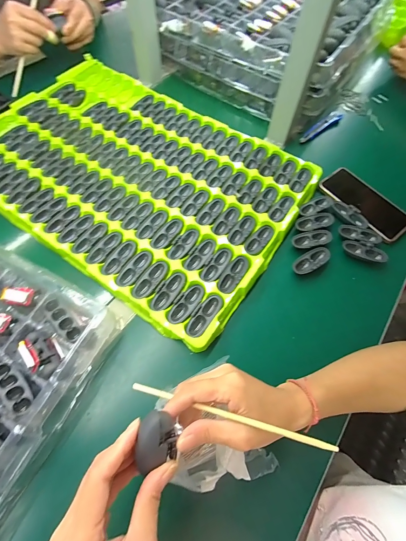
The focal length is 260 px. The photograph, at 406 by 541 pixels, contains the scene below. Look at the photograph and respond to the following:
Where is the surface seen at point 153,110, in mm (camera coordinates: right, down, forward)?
(-105, -337, 543)

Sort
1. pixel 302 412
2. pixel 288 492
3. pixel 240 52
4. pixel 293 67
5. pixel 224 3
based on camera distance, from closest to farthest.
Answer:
1. pixel 302 412
2. pixel 288 492
3. pixel 293 67
4. pixel 240 52
5. pixel 224 3

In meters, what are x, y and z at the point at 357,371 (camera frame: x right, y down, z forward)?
(0.179, 0.118, 0.299)

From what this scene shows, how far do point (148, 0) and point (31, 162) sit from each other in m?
0.38

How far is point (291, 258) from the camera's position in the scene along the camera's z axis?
40.7 centimetres

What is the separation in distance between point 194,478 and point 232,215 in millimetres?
354

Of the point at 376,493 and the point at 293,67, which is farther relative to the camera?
the point at 293,67

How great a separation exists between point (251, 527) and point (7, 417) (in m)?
0.34

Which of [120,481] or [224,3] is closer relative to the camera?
[120,481]

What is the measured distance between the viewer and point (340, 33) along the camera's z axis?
0.49m

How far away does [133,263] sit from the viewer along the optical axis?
38.8 cm

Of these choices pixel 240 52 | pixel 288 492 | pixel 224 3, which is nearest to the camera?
pixel 288 492

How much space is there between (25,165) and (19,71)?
0.25m

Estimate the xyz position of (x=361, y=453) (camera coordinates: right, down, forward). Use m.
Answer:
(0.533, 0.616, 0.863)

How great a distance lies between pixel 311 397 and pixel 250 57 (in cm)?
58.5

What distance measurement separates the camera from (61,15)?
0.54 metres

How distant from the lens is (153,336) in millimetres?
363

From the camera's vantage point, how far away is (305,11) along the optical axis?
0.36 metres

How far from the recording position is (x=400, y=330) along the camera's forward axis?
3.684 feet

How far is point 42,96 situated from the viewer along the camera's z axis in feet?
1.74

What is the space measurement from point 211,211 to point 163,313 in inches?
7.60

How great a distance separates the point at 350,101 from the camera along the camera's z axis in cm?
60.8

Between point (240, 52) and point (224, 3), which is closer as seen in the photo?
point (240, 52)
